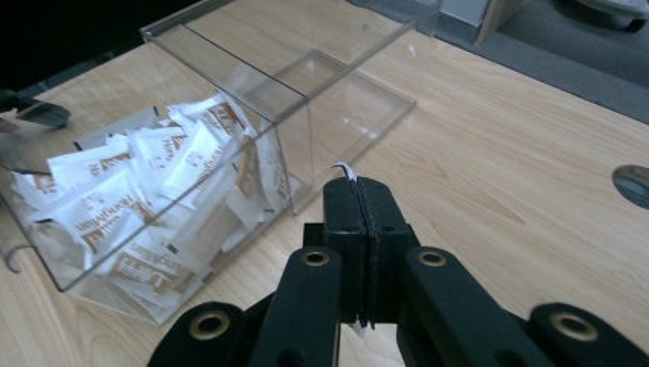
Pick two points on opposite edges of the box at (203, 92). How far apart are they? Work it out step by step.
Real size ≈ 18.6 cm
Edges: (148, 26), (299, 209)
Apparent size = √((299 − 148)² + (209 − 26)²) = 237 px
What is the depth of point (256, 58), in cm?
36.5
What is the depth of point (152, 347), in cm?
22.8
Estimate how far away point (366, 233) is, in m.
0.081
